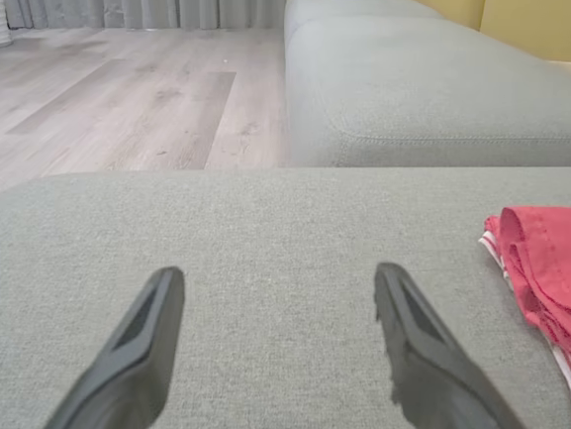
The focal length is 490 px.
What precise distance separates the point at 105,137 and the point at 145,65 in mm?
1080

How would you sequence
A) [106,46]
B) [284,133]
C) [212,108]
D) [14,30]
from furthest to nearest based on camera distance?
[14,30] > [106,46] > [212,108] > [284,133]

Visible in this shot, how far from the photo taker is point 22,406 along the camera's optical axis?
231mm

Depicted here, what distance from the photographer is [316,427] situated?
22.1cm

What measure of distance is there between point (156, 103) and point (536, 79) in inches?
58.80

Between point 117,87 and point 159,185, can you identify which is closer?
point 159,185

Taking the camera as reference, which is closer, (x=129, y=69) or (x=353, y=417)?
(x=353, y=417)

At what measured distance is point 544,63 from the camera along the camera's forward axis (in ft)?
3.321

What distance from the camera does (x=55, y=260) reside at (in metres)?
0.341

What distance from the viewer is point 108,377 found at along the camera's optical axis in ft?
0.242

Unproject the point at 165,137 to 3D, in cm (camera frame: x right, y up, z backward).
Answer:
(-40.3, 26.0, -162.9)

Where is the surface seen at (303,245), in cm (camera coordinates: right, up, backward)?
(1.3, -2.2, -34.8)

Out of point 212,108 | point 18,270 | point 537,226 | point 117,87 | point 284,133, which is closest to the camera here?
point 537,226

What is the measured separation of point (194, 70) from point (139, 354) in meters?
2.565

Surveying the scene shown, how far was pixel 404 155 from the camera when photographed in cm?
68.7

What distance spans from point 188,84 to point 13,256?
200.7 centimetres

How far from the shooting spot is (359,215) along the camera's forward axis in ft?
1.269

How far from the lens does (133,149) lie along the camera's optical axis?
154.5cm

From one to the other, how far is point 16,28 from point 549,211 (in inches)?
170.35

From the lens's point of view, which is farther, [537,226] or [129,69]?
[129,69]

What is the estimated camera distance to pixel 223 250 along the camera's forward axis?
344 millimetres

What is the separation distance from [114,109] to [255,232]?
67.84 inches

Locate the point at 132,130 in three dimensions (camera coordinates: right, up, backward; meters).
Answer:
(-0.539, 0.295, -1.697)
